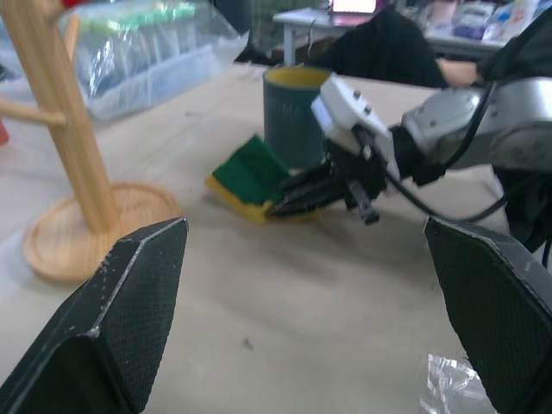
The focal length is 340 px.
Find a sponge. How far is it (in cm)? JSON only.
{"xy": [246, 181], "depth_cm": 32.4}
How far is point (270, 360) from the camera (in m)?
0.200
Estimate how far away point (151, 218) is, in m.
0.292
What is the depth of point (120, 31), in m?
0.435
